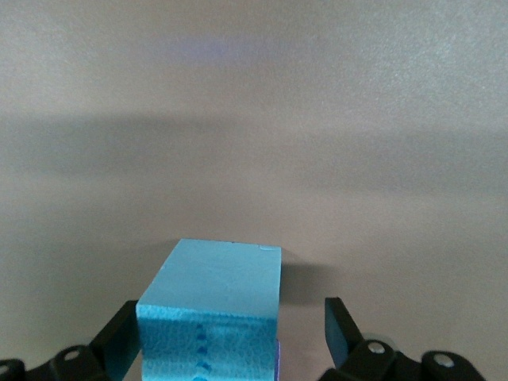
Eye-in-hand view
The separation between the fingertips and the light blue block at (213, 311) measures 44 mm.
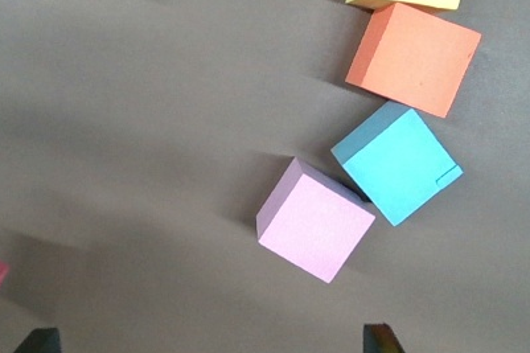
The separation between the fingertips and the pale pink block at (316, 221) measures 200 mm.
